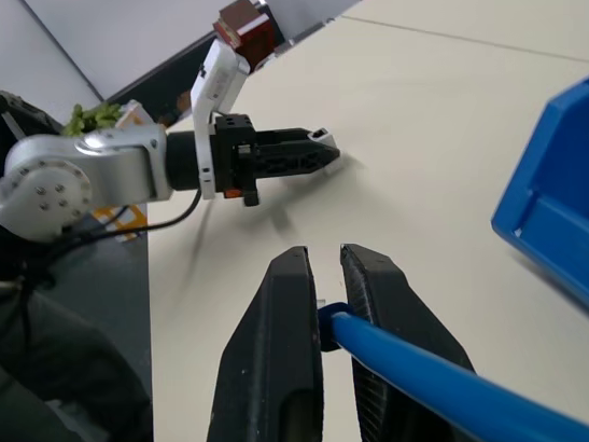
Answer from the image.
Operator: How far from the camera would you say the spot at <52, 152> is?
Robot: 282 mm
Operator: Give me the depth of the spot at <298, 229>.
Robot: 335 mm
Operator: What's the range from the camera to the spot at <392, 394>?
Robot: 62 mm
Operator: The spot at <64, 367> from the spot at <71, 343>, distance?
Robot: 45 mm
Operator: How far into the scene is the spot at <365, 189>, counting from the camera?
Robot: 332 mm
